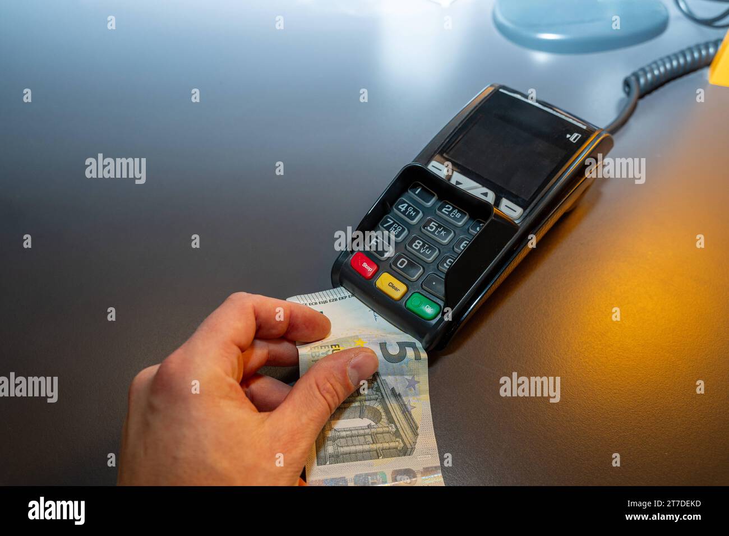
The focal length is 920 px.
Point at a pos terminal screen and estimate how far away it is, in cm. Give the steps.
Pixel: (514, 145)
Endpoints: (447, 147), (584, 141)
Apparent size = sqrt((584 - 447)^2 + (147 - 141)^2) = 137 px
True size: about 7.2 cm
Distance = focal length * true size / apparent size = 920 * 7.2 / 137 = 48.4 cm
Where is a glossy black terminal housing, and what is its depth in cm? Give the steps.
Pixel: (498, 225)
Endpoints: (384, 317), (568, 113)
Apparent size = sqrt((568 - 384)^2 + (317 - 113)^2) = 275 px
True size: about 13.7 cm
Distance = focal length * true size / apparent size = 920 * 13.7 / 275 = 45.8 cm
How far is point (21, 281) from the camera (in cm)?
46.3
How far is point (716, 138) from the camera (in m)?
0.541
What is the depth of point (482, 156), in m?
0.481
